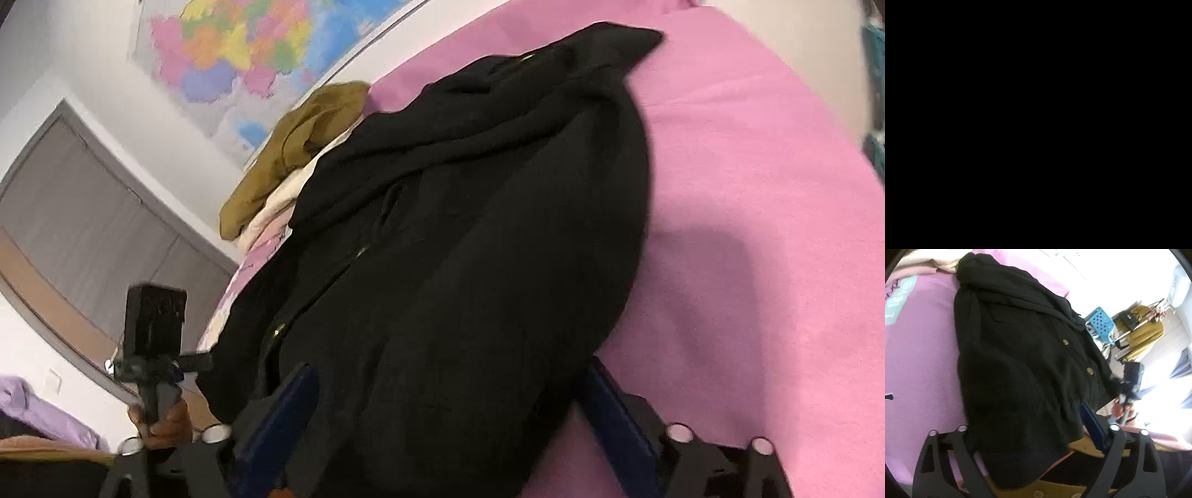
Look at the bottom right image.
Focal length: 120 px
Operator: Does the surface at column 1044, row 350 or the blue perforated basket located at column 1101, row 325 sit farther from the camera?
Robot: the blue perforated basket located at column 1101, row 325
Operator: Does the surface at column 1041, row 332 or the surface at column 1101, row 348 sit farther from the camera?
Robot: the surface at column 1101, row 348
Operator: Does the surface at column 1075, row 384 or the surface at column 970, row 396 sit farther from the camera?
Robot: the surface at column 1075, row 384
